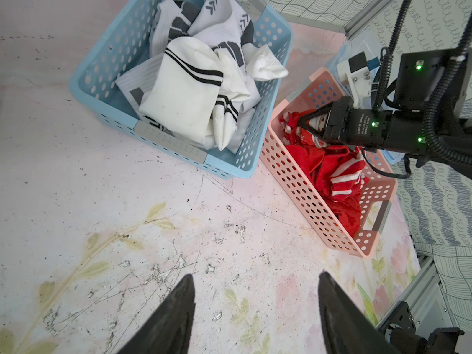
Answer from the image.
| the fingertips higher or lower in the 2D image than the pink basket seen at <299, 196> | lower |
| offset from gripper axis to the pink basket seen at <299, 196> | right: 78 millimeters, down: 112 millimeters |
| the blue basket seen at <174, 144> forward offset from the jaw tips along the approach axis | 149 millimeters |
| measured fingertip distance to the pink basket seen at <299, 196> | 278 millimeters |
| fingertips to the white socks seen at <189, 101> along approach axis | 202 millimeters |
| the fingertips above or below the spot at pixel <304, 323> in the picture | above |
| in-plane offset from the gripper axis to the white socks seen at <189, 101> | left: 85 millimeters, up: 49 millimeters |
